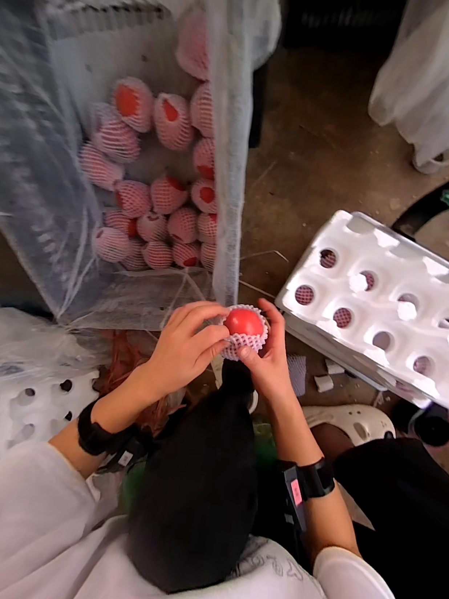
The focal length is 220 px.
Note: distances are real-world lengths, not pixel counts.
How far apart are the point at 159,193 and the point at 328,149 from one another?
1.665 ft

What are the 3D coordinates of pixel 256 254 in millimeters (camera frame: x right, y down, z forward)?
(92, -130, 635)

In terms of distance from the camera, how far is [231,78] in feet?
0.688

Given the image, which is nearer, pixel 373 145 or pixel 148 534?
pixel 148 534

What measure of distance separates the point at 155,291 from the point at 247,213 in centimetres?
34.9

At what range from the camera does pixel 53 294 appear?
16.13 inches

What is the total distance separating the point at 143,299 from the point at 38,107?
35.4 cm

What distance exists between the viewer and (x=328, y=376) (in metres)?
0.608

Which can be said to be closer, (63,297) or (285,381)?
(285,381)

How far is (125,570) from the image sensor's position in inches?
7.12

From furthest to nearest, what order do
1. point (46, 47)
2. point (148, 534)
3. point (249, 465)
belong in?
point (46, 47) > point (249, 465) > point (148, 534)

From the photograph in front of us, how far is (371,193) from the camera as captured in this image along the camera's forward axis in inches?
24.15

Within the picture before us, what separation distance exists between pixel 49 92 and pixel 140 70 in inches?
6.18

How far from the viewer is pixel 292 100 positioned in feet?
2.111

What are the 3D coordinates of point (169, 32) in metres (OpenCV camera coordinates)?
(-0.092, -0.444, 0.364)

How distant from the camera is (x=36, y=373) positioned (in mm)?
470

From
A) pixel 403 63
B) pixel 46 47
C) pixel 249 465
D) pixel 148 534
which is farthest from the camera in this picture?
pixel 403 63

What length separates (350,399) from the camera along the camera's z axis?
0.601 meters

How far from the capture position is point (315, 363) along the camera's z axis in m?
0.615

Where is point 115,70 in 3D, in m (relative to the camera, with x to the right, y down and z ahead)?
(-0.195, -0.409, 0.392)

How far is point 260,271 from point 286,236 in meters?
0.119

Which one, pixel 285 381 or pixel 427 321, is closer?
pixel 285 381

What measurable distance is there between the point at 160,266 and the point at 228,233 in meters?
0.314
